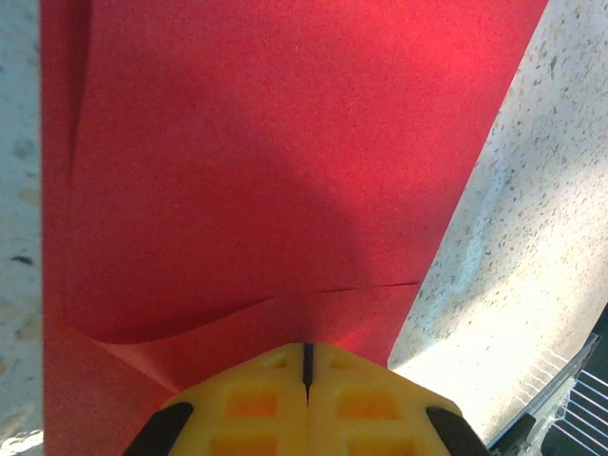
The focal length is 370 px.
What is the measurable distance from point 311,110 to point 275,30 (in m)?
0.014

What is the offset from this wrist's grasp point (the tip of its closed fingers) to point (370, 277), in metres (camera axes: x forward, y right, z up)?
(0.002, 0.016, 0.021)

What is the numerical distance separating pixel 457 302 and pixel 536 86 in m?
0.080

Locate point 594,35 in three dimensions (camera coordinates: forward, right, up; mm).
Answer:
(124, 98, 65)

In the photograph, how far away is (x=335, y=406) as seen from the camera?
64 millimetres

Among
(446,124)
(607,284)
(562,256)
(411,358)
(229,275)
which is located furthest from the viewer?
(607,284)

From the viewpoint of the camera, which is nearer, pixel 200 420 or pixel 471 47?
pixel 200 420

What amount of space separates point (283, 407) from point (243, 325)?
0.018m

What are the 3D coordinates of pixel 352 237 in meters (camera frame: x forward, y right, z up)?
(0.084, 0.011, -0.002)

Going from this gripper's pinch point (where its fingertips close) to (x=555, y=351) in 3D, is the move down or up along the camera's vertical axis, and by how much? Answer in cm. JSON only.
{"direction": "down", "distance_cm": 8.3}

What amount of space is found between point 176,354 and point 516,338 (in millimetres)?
231

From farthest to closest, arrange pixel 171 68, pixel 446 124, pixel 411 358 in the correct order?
pixel 411 358 → pixel 446 124 → pixel 171 68

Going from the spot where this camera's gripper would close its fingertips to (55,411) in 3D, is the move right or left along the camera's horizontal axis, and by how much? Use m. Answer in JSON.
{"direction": "left", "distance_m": 0.041}

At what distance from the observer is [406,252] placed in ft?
0.331

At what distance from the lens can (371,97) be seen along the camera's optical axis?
0.226ft

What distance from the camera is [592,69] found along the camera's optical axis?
0.443ft

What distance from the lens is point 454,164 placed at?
0.098 metres

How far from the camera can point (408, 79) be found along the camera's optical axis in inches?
2.91

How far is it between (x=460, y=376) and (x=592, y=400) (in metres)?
0.506

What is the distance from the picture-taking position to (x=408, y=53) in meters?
0.071

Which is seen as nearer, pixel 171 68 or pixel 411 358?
pixel 171 68

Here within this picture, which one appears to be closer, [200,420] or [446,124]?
[200,420]

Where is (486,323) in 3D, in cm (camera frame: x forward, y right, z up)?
(17.9, 8.9, -4.7)

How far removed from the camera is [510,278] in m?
0.174

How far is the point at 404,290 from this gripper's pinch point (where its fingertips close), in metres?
0.037

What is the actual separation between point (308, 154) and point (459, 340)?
0.136m

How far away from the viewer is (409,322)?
12.6cm
